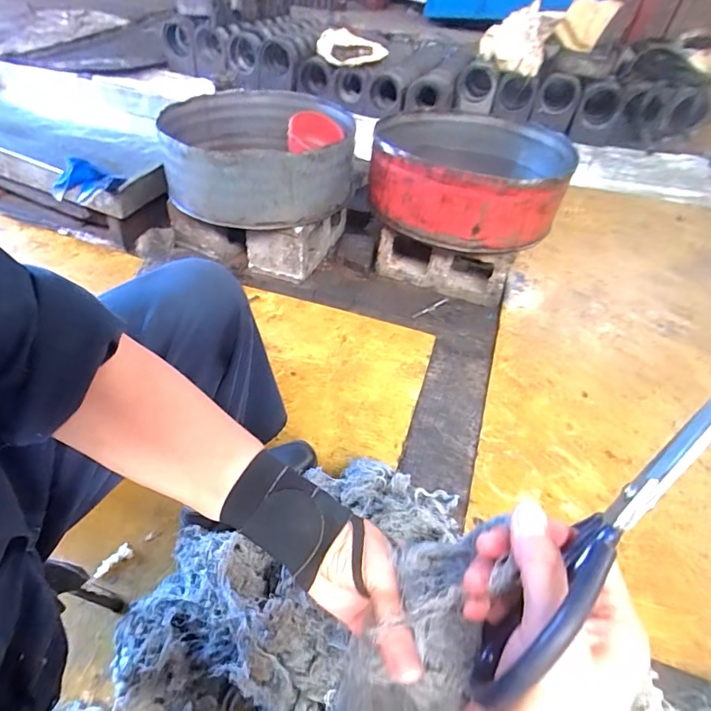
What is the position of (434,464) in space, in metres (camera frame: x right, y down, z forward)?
(0.161, 0.223, 0.904)

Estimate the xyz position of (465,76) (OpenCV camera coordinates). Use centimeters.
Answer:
(58.3, -148.1, 236.3)

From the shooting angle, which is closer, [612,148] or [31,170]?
[31,170]

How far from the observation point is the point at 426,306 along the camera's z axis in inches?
49.86

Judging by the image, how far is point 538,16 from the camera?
2.266 m

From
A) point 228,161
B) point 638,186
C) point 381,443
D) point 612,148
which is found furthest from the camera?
point 612,148

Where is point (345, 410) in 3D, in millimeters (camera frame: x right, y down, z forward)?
(-22, 122, 986)

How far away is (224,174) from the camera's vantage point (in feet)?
3.584

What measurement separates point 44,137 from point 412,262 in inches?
64.83

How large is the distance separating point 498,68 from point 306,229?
1794 millimetres

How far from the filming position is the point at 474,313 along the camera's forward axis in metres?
1.278

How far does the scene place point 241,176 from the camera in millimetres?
1076

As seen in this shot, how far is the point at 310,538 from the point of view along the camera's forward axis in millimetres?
306

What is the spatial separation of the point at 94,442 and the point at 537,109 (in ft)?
8.844

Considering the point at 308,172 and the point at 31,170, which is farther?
the point at 31,170

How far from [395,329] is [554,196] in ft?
1.634

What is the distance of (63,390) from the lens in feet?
0.900

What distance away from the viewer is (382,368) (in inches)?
42.99

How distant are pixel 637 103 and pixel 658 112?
109 mm

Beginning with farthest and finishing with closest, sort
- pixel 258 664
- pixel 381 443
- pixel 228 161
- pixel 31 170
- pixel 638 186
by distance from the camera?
pixel 638 186 → pixel 31 170 → pixel 228 161 → pixel 381 443 → pixel 258 664

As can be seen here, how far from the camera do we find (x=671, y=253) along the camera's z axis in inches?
60.91

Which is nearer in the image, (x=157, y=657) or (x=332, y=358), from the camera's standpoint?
(x=157, y=657)

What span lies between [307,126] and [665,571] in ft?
4.612
